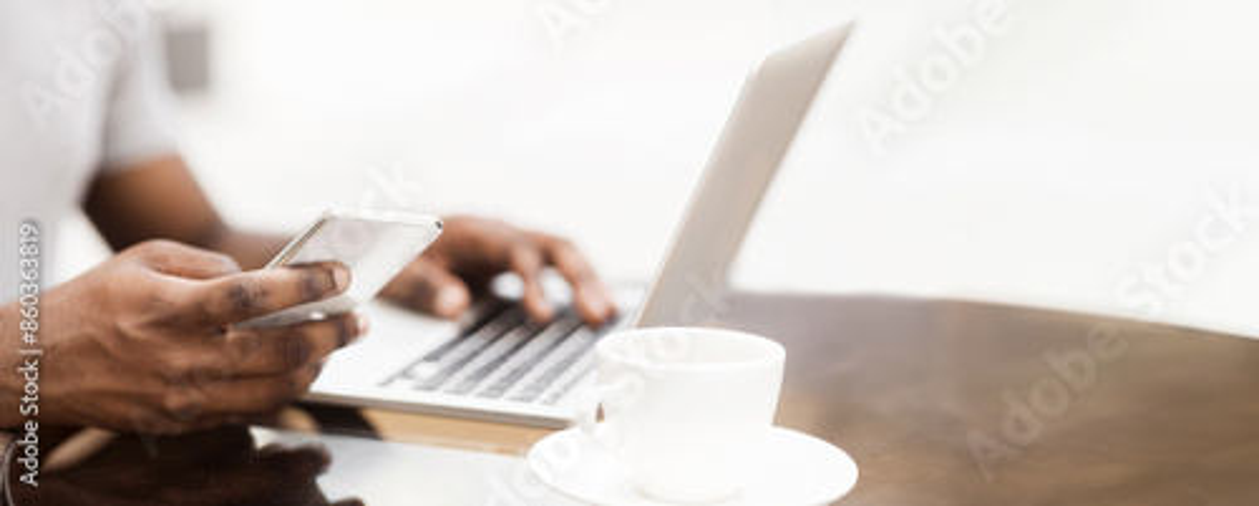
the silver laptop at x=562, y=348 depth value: 1197 mm
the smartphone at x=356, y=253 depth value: 987 mm
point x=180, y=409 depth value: 1059 mm
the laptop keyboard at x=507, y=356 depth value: 1165 mm
